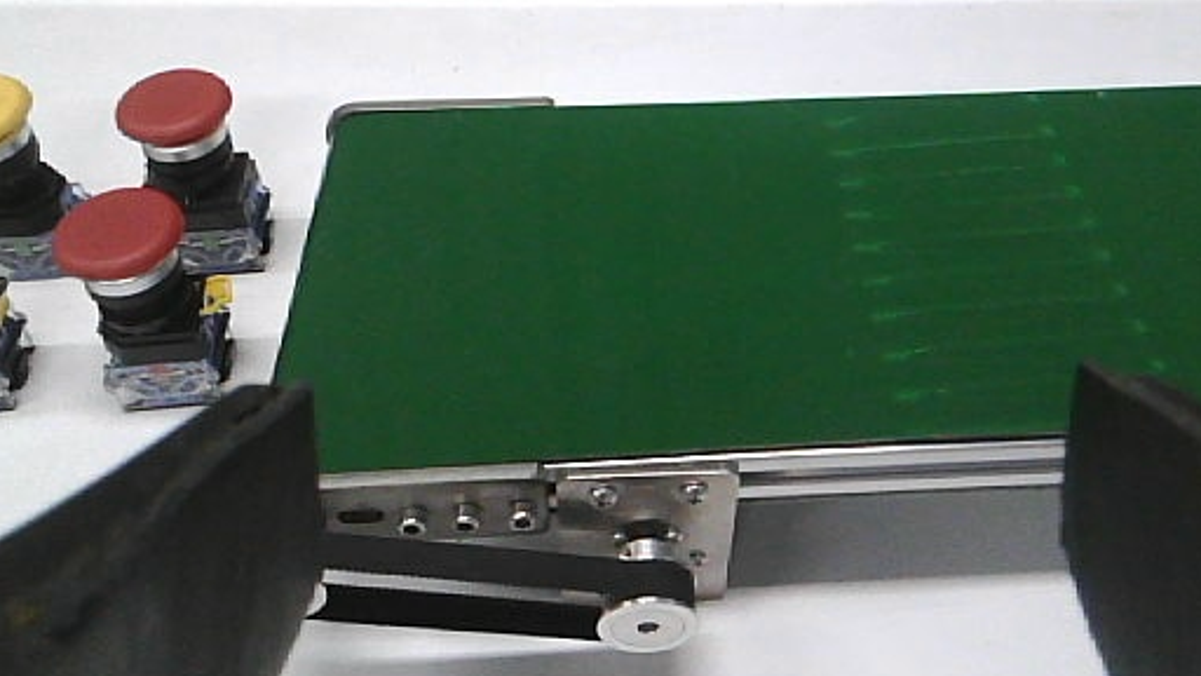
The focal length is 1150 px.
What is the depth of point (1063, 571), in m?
0.360
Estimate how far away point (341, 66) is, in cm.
53.6
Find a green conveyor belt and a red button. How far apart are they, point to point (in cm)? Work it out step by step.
Green conveyor belt: pixel (646, 278), depth: about 35.4 cm
Red button: pixel (177, 106), depth: about 39.8 cm
Difference across the image: about 17.2 cm
Depth difference = 39.8 - 35.4 = 4.4 cm
Straight-line distance = sqrt(difference across the image^2 + depth difference^2) = sqrt(17.2^2 + 4.4^2) = 17.8 cm
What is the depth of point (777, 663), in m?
0.337
